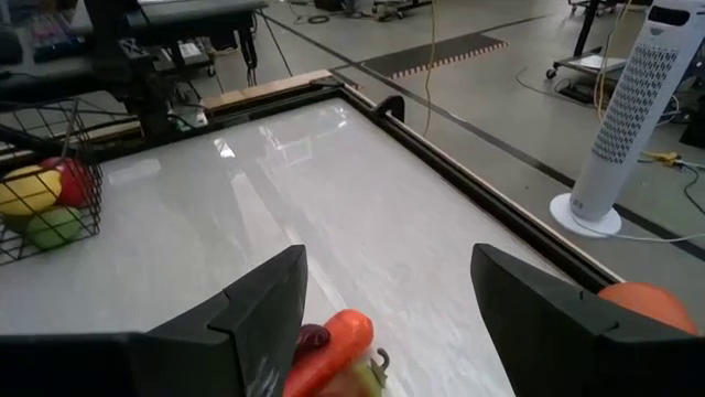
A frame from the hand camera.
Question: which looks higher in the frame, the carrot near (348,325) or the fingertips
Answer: the fingertips

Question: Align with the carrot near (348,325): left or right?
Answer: left

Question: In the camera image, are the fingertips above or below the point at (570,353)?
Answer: above

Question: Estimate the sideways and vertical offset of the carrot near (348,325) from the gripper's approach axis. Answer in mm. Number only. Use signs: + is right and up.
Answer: (-19, -159)

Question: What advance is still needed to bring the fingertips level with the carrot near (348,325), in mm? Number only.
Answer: 165

